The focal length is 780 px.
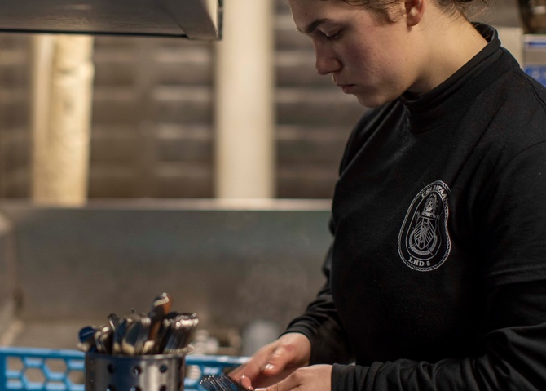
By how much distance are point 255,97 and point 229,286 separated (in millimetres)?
1703

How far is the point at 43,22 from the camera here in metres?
1.07

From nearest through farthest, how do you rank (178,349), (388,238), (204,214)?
(178,349) < (388,238) < (204,214)

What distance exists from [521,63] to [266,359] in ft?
2.97

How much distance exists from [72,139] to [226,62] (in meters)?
0.84

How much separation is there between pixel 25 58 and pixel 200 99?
98 centimetres

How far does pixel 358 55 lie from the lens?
99 cm

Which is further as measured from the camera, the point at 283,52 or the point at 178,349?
the point at 283,52

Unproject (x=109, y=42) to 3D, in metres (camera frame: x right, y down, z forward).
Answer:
(-0.93, -0.87, 4.46)

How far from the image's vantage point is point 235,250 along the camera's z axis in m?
2.25

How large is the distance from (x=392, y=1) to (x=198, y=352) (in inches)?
48.0

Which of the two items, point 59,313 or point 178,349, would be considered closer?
point 178,349

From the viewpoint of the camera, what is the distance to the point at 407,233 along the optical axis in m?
1.00

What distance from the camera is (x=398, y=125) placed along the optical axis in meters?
1.14

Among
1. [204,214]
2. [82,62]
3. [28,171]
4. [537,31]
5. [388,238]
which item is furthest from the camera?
[28,171]

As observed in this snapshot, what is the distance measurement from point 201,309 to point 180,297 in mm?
71

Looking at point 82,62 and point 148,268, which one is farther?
point 82,62

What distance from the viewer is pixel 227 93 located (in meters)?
3.80

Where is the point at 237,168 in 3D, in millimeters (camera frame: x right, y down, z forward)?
(-171, -129, 3770)

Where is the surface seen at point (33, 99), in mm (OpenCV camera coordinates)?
(-1169, -466, 3820)

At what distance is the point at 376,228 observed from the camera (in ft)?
3.46

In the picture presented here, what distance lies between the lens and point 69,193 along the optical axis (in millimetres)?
3287

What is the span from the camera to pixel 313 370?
37.4 inches
